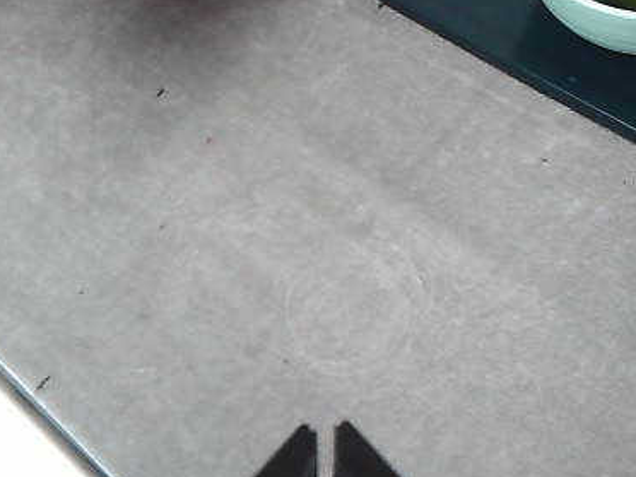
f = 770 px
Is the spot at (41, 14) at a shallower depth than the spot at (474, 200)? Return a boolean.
false
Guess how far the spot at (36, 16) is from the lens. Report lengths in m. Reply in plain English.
The estimated depth of the spot at (36, 16) from the camera is 0.449 metres.
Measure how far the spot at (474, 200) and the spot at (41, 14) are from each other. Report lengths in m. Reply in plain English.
The distance of the spot at (474, 200) from the spot at (41, 14) is about 0.276 metres.
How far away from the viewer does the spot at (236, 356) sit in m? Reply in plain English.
From the viewpoint of this photo, the spot at (236, 356) is 0.338 metres away.
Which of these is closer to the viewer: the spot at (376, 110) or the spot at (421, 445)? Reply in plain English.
Of the spot at (376, 110) and the spot at (421, 445), the one in front from the camera's view is the spot at (421, 445).
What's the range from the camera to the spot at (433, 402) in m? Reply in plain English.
The distance between the camera and the spot at (433, 402) comes out to 0.309 metres.
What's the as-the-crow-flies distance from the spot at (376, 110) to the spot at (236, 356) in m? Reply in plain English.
The spot at (236, 356) lies at a distance from the spot at (376, 110) of about 0.134 metres.
